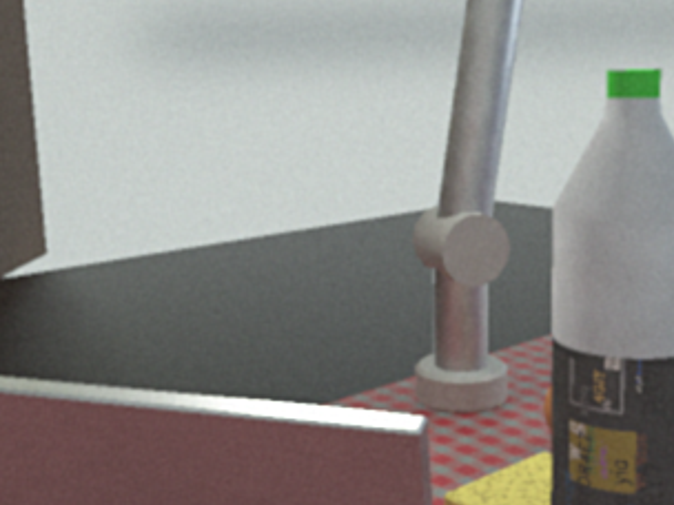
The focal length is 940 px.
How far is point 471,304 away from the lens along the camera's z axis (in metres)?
0.857

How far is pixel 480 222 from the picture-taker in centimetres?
83.2

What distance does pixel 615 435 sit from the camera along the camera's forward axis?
525 mm

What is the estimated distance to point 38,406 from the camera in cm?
28.3

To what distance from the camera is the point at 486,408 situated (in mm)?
860
